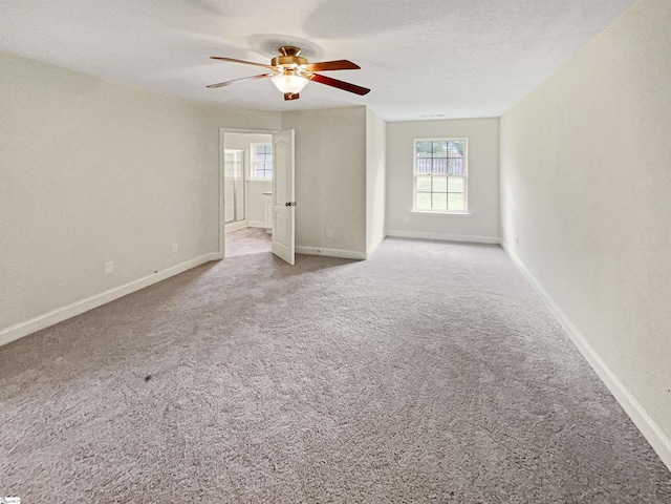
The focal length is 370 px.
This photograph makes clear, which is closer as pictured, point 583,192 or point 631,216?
point 631,216

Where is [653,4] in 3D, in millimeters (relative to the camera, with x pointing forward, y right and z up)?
(1945, 1662, 1290)

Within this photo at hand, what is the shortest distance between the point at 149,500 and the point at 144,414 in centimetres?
65

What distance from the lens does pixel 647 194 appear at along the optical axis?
2.00m

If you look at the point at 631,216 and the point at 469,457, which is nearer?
the point at 469,457

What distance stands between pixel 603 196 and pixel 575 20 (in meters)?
1.16

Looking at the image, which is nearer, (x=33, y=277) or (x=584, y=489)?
(x=584, y=489)

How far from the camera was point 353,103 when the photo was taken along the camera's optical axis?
530cm

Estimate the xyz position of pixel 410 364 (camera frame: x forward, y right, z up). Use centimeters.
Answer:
(266, 54, -81)

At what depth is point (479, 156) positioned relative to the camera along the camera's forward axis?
7094 millimetres

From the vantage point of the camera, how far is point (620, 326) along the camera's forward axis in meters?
2.28

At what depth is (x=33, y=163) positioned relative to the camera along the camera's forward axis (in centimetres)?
317

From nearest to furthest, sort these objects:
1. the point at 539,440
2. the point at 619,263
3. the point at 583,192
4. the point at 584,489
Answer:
the point at 584,489
the point at 539,440
the point at 619,263
the point at 583,192

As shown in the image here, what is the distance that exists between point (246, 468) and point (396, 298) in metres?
2.65

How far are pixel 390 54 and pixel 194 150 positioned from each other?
10.7ft

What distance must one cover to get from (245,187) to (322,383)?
291 inches

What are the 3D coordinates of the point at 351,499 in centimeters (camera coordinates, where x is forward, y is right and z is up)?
(154, 7, -102)

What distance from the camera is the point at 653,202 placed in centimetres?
194

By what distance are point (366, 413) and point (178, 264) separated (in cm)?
386

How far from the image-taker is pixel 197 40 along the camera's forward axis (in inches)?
107

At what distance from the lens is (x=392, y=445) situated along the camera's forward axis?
1.86m

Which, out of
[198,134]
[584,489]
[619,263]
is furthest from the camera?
[198,134]

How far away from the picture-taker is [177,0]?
82.8 inches
